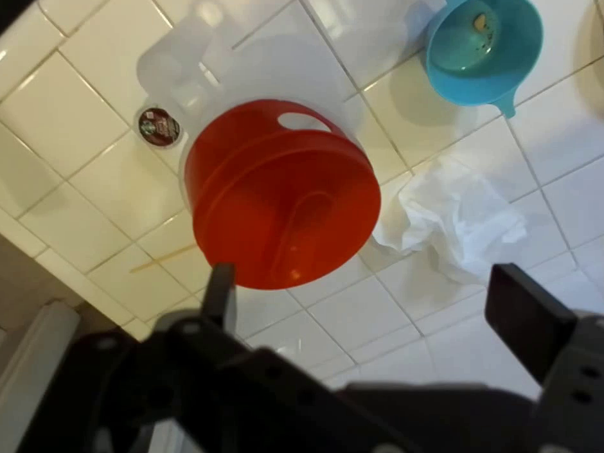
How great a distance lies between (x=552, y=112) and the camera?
0.518 metres

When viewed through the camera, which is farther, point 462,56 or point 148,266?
point 148,266

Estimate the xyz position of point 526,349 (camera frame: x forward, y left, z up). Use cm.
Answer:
(13.9, -6.4, -3.5)

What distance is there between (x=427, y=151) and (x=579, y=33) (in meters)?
0.176

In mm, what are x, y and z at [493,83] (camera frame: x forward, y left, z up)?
(449, -178, 133)

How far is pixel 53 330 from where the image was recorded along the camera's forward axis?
64.51 inches

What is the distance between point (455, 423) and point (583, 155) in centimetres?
55.6

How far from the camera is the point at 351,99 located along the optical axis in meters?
0.500

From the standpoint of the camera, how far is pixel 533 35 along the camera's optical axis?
16.48 inches

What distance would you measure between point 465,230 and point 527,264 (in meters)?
0.135

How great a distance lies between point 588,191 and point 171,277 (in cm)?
52.7

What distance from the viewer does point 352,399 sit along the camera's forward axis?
90 millimetres

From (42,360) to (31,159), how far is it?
4.257ft

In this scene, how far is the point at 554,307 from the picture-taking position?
0.426ft

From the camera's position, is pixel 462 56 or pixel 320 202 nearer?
pixel 320 202

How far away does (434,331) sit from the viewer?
705mm

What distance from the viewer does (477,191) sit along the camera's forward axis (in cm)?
55.7

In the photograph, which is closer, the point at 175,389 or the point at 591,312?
the point at 175,389

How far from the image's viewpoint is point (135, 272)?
2.027 ft

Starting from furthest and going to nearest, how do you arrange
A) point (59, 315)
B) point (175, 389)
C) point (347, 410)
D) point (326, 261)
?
1. point (59, 315)
2. point (326, 261)
3. point (175, 389)
4. point (347, 410)

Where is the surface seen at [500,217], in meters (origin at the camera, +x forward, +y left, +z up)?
(0.570, -0.234, 0.011)

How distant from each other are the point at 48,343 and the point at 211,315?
1759mm

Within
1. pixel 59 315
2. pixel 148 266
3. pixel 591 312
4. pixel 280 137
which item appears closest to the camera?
pixel 280 137
